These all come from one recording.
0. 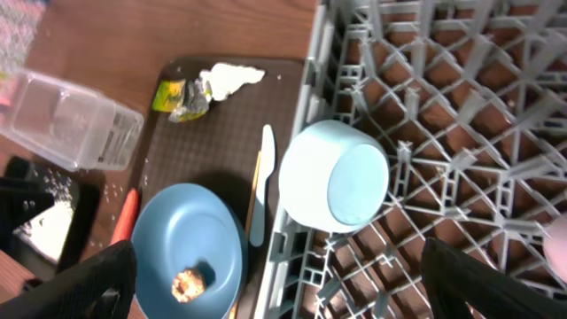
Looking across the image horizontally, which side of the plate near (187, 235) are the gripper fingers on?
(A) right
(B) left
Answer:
A
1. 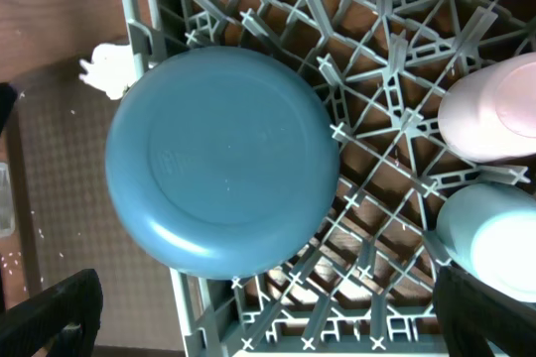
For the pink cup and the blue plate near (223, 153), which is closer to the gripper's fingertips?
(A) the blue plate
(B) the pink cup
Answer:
A
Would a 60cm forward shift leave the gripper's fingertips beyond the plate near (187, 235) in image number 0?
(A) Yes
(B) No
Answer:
A
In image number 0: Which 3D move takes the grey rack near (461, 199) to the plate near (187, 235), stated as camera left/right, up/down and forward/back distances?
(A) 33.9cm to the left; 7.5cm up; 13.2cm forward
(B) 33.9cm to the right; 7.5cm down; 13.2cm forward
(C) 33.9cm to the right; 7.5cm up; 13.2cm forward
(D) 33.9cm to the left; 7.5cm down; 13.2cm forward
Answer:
D
